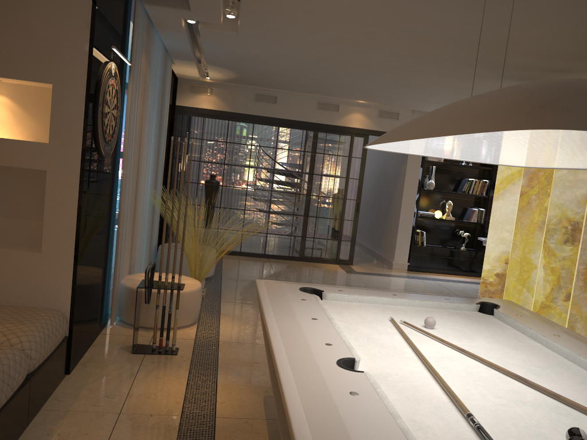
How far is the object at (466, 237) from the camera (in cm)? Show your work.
Endpoints: (462, 230), (464, 250)
Physical size ≈ 33.2 cm
Apparent size = sqrt((464 - 462)^2 + (250 - 230)^2) = 20 px
Focal length ≈ 510 px
Depth = focal length * physical size / apparent size = 510 * 33.2 / 20 = 846.6 cm
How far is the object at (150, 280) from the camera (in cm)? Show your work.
Endpoints: (151, 262), (145, 303)
Physical size ≈ 30.7 cm
Apparent size = sqrt((151 - 145)^2 + (303 - 262)^2) = 41 px
Depth = focal length * physical size / apparent size = 510 * 30.7 / 41 = 381.9 cm
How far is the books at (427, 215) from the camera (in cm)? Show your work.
Endpoints: (418, 214), (434, 215)
Physical size ≈ 28.5 cm
Apparent size = sqrt((434 - 418)^2 + (215 - 214)^2) = 16 px
Depth = focal length * physical size / apparent size = 510 * 28.5 / 16 = 908.4 cm
